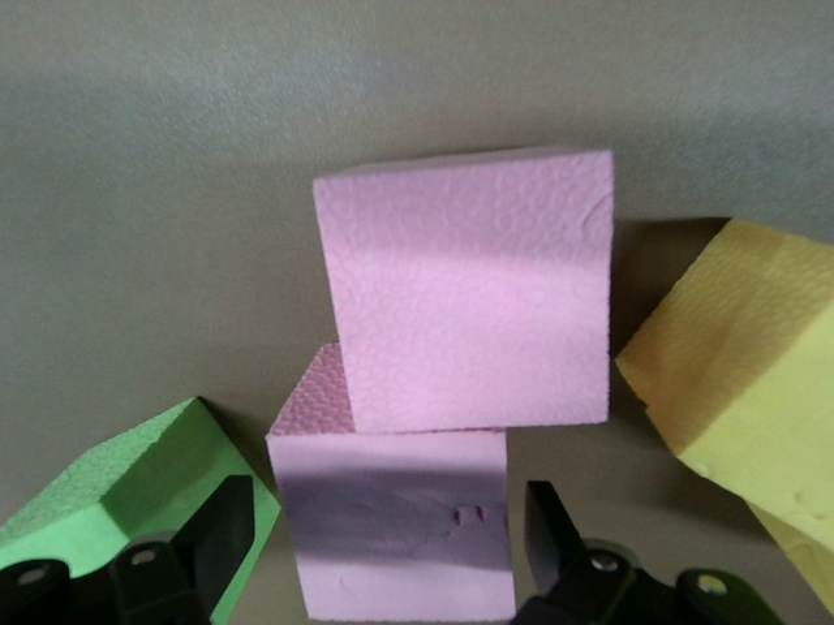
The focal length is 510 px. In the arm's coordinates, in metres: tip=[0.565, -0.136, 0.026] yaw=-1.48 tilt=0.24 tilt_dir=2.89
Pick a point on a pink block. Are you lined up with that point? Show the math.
Pink block: at (398, 514)
Where the gripper would land: (389, 508)
Offset right in the image ≈ 0.007 m
Offset up in the image ≈ 0.020 m
Image right, in the arm's axes = (cos(yaw), sin(yaw)) = (cos(-1.48), sin(-1.48)) = (0.091, -0.996)
Image up, in the arm's axes = (-sin(yaw), cos(yaw)) = (0.996, 0.091)
Move = offset right × image right + offset up × image up = 0.007 × (0.091, -0.996) + 0.020 × (0.996, 0.091) = (0.021, -0.005) m
Goal = tip + move = (0.565, -0.136) + (0.021, -0.005) = (0.586, -0.141) m
Length of the move = √(0.021² + (-0.005)²) = 0.022 m
Lined up (within 0.02 m)? 0.022 ≥ 0.02, so no
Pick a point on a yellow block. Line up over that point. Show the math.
Yellow block: at (727, 365)
Where the gripper would land: (389, 508)
Offset right in the image ≈ 0.087 m
Offset up in the image ≈ 0.060 m
Image right, in the arm's axes = (cos(yaw), sin(yaw)) = (cos(-1.48), sin(-1.48)) = (0.091, -0.996)
Image up, in the arm's axes = (-sin(yaw), cos(yaw)) = (0.996, 0.091)
Move = offset right × image right + offset up × image up = 0.087 × (0.091, -0.996) + 0.060 × (0.996, 0.091) = (0.068, -0.081) m
Goal = tip + move = (0.565, -0.136) + (0.068, -0.081) = (0.633, -0.217) m
Length of the move = √(0.068² + (-0.081)²) = 0.106 m
Lined up before the move (within 0.02 m)? 0.106 ≥ 0.02, so no
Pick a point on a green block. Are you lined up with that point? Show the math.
Green block: at (137, 485)
Where the gripper would land: (389, 508)
Offset right in the image ≈ -0.078 m
Offset up in the image ≈ 0.013 m
Image right, in the arm's axes = (cos(yaw), sin(yaw)) = (cos(-1.48), sin(-1.48)) = (0.091, -0.996)
Image up, in the arm's axes = (-sin(yaw), cos(yaw)) = (0.996, 0.091)
Move = offset right × image right + offset up × image up = -0.078 × (0.091, -0.996) + 0.013 × (0.996, 0.091) = (0.006, 0.079) m
Goal = tip + move = (0.565, -0.136) + (0.006, 0.079) = (0.571, -0.057) m
Length of the move = √(0.006² + 0.079²) = 0.079 m
Lined up (within 0.02 m)? 0.079 ≥ 0.02, so no
